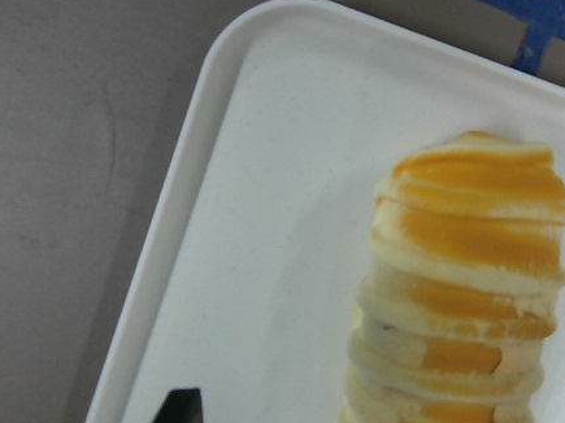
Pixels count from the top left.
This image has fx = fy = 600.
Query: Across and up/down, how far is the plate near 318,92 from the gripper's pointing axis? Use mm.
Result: left by 19 millimeters, up by 82 millimeters
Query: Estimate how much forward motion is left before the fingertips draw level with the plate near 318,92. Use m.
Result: 0.062 meters
